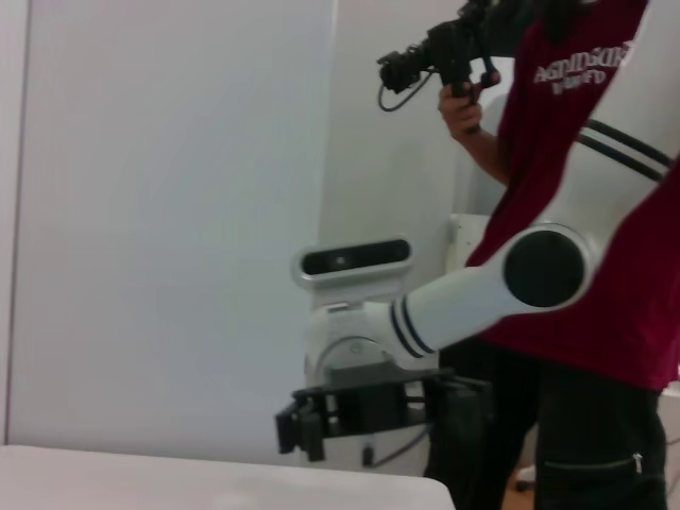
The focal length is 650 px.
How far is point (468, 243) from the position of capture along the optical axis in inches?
77.32

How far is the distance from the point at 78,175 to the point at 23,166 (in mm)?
70

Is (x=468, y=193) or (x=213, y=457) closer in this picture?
(x=213, y=457)

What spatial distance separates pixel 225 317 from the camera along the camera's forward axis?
888 millimetres

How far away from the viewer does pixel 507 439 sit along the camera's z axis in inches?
45.94

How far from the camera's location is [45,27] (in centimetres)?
85.8

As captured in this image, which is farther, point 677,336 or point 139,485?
point 677,336

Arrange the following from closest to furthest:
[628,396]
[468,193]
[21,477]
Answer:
[21,477], [628,396], [468,193]

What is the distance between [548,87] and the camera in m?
1.095

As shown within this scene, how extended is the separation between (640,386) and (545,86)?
507 mm

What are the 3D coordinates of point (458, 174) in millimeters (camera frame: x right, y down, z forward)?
(394, -261, 2035)

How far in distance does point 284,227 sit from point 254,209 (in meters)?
0.047

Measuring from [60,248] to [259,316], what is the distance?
0.279m

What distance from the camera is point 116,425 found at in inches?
34.69

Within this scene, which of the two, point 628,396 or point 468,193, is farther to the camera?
point 468,193

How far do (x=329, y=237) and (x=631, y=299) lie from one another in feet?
3.589

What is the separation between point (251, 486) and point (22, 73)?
0.600m

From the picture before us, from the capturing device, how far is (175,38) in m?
0.868

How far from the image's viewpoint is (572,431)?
3.213ft

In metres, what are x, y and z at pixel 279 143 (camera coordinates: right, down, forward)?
(-0.072, -0.156, 0.884)

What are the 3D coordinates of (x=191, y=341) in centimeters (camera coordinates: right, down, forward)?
(-19.3, 11.4, 88.6)

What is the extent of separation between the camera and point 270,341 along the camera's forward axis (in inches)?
35.16

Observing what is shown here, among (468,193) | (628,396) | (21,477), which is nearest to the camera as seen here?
(21,477)
